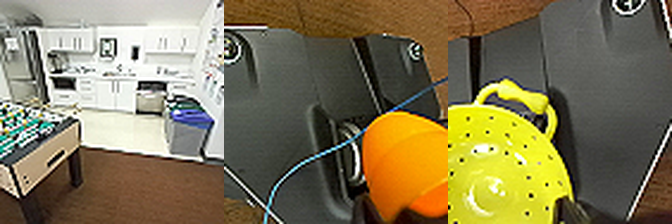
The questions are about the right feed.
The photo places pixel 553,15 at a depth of 44.8 cm.
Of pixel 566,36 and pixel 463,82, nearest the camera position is pixel 566,36.
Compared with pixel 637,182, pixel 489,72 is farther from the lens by 16.9 cm.
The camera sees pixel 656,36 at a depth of 38.7 cm.
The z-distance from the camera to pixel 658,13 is 38.8 cm.
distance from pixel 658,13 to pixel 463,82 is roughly 42.9 cm
